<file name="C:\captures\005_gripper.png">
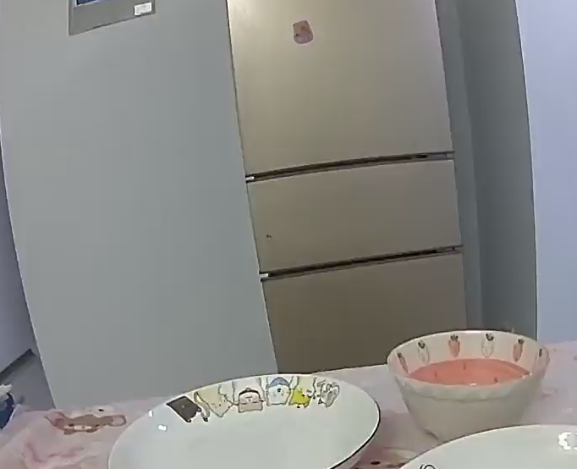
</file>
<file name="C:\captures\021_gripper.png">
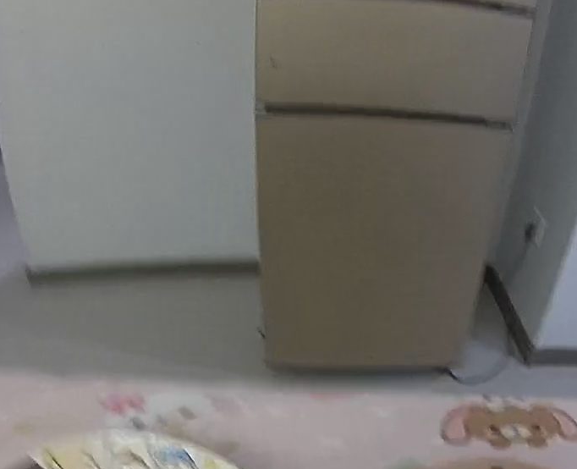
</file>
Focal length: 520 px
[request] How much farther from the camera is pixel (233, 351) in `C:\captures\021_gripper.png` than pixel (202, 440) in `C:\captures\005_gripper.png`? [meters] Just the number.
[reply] 1.04
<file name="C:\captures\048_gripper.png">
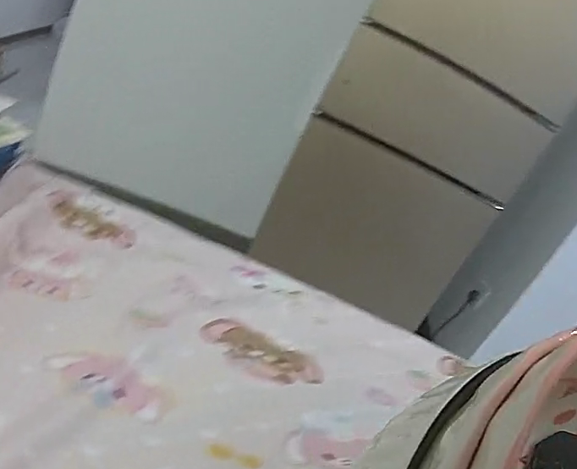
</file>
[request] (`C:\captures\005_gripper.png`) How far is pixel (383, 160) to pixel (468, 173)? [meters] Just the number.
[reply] 0.67
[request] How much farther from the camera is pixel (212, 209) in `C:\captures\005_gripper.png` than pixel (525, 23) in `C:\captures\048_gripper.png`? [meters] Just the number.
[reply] 0.77
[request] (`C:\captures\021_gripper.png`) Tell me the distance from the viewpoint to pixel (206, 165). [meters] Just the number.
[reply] 1.64
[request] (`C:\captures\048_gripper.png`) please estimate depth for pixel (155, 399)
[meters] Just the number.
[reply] 0.32
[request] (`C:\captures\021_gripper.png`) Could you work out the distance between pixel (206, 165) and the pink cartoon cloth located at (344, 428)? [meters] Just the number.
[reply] 1.42
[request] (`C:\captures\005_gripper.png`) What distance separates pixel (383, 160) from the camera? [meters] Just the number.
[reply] 1.28
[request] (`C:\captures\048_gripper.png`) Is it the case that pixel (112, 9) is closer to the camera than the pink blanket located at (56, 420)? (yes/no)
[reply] no
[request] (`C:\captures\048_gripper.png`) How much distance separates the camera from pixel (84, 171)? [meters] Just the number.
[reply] 1.91
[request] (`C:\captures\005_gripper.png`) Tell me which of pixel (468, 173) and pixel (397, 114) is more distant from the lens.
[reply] pixel (468, 173)
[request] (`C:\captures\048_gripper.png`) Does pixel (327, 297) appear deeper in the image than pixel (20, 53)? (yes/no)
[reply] no
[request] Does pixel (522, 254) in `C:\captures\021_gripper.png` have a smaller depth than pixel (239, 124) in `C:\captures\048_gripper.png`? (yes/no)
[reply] yes
